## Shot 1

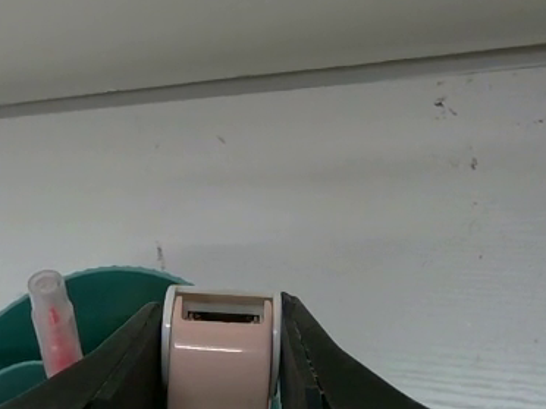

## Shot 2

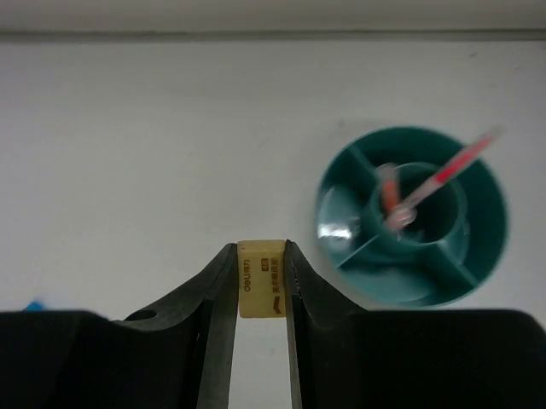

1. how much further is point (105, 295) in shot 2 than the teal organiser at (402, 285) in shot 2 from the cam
Around 8.3 centimetres, I think.
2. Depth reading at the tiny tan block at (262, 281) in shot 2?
Around 13.8 centimetres.
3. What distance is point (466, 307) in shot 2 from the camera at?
Depth: 34.2 centimetres.
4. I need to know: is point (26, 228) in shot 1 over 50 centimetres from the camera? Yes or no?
no
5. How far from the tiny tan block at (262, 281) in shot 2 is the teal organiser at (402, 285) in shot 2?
Somewhere around 19.4 centimetres.
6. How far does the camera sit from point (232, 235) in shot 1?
About 32.3 centimetres.
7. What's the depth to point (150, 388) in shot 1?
Estimated at 10.2 centimetres.
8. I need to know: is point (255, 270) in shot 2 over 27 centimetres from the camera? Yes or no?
no
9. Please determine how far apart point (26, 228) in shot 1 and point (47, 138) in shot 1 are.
My estimate is 7.7 centimetres.
